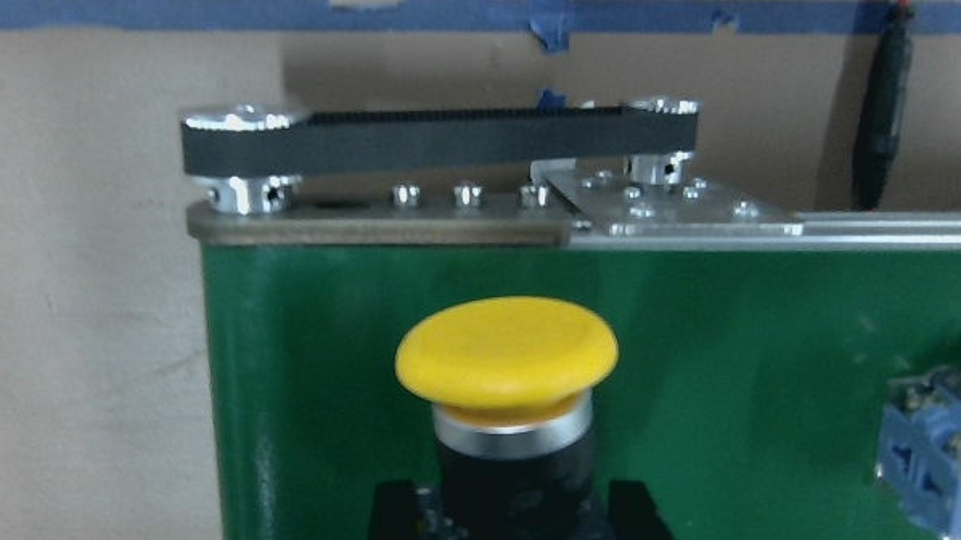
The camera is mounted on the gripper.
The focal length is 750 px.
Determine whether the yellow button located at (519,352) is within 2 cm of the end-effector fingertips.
nope
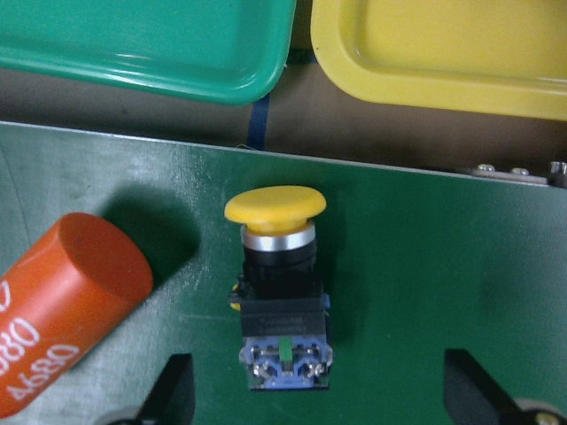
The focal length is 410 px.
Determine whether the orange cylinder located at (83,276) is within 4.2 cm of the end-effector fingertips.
nope
